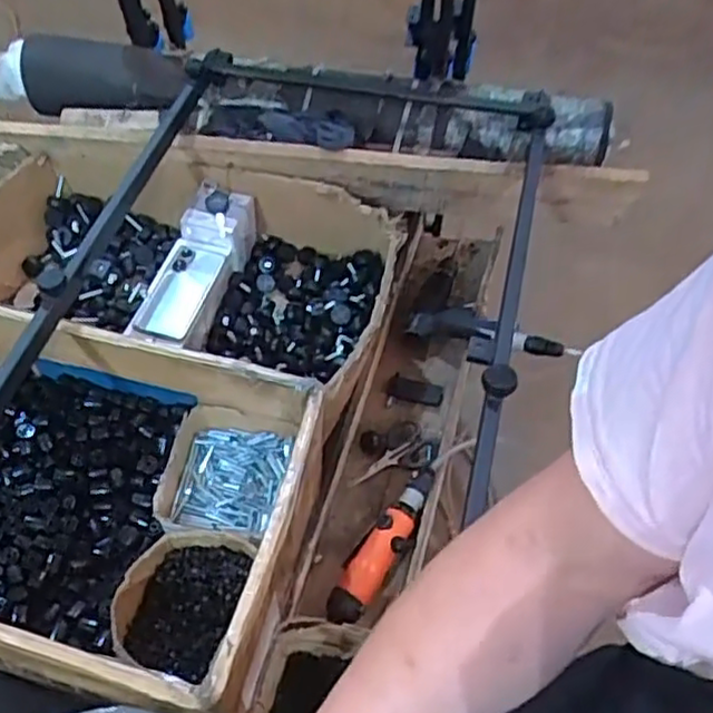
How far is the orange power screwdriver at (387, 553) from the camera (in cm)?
87.3
